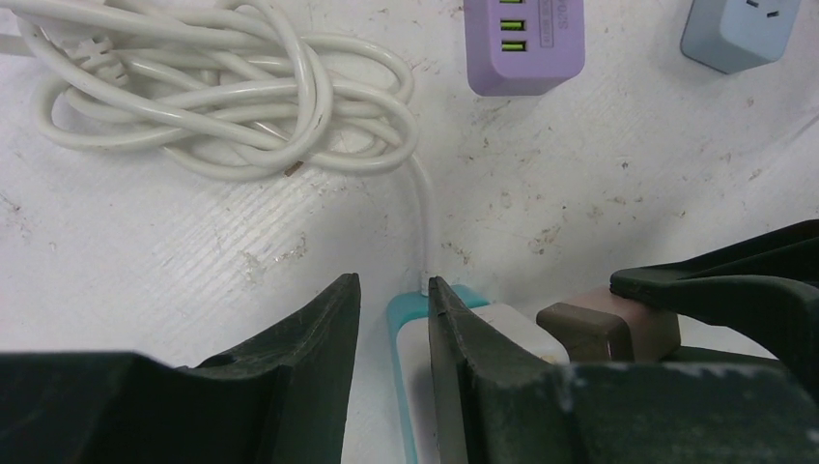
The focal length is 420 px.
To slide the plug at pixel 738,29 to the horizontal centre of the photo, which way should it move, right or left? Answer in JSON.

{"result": "left"}

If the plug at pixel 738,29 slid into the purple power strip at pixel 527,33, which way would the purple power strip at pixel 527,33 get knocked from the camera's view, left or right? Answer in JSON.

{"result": "left"}

